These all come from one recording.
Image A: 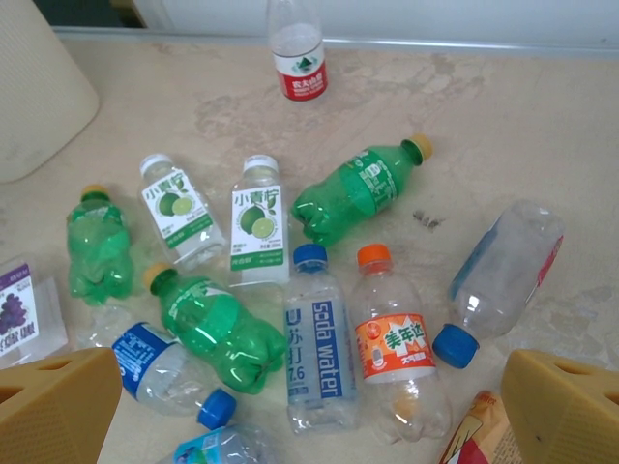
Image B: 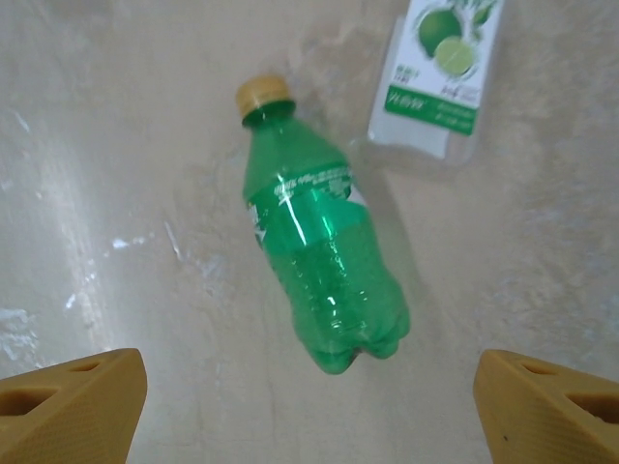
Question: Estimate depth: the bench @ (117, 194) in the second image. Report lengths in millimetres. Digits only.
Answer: 235

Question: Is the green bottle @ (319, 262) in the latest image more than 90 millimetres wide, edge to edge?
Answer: No.

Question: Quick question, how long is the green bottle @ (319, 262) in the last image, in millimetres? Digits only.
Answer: 155

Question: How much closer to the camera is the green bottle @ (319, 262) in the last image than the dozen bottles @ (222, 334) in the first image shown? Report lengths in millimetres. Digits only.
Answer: 139

